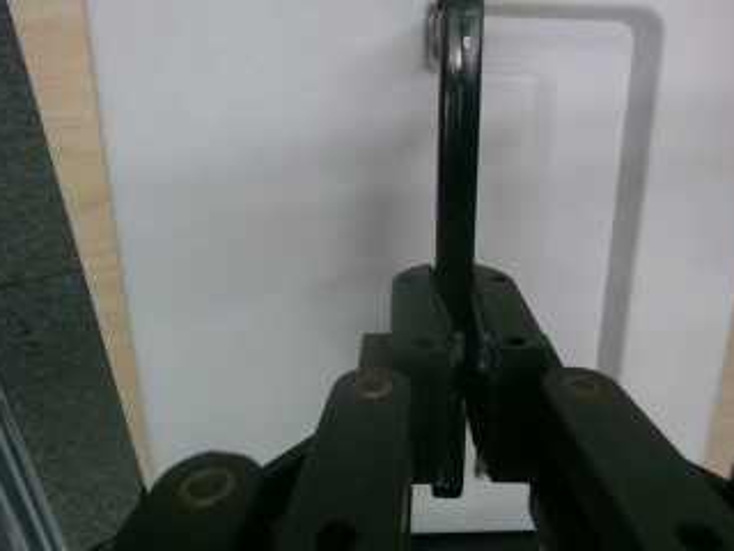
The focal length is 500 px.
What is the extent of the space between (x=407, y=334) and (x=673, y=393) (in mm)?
143

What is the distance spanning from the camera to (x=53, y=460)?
99.3 centimetres

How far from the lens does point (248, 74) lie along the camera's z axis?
5.77 inches

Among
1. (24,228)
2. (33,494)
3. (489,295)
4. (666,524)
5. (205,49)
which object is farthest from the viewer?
(33,494)

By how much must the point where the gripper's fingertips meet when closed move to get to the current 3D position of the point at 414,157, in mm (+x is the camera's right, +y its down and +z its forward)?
(-3, -44, 40)

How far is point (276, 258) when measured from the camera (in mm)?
162

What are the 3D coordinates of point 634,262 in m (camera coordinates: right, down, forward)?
(0.089, -0.004, 0.160)

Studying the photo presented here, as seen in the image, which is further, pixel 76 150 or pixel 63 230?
pixel 63 230

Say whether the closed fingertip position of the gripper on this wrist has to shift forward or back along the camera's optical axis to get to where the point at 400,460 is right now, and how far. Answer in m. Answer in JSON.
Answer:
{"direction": "back", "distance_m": 0.054}

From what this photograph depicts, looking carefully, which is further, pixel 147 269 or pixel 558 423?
pixel 147 269

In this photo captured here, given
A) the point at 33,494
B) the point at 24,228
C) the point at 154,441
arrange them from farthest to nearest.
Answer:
the point at 33,494 → the point at 24,228 → the point at 154,441

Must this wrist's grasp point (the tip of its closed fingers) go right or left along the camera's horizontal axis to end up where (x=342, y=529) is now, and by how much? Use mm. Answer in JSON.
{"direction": "left", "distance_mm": 20}

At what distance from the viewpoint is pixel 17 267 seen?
0.875 metres

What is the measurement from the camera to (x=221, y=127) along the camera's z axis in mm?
151

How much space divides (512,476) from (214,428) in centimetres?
12.9

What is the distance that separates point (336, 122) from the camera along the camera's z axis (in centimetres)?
15.0

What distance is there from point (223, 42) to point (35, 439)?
1.084 meters

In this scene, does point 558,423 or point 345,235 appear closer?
point 558,423

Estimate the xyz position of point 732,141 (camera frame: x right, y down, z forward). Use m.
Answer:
(0.115, -0.042, 0.148)

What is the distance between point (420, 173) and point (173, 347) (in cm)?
10.1

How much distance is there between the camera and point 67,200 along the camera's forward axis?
6.25 inches

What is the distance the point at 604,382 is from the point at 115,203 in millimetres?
147

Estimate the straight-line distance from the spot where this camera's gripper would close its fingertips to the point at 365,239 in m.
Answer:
0.054

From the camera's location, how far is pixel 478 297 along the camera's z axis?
0.096m

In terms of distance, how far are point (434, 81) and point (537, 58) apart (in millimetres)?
31

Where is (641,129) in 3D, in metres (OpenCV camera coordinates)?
(0.085, -0.045, 0.148)

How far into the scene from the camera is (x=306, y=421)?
180 millimetres
